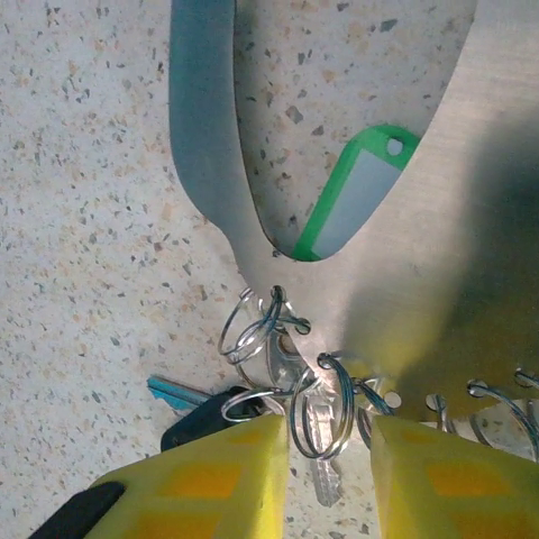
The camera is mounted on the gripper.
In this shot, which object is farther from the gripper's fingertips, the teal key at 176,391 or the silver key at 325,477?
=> The teal key
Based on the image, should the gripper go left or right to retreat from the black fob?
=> Right
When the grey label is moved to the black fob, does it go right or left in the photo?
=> Left
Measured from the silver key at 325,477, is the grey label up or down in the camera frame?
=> Up
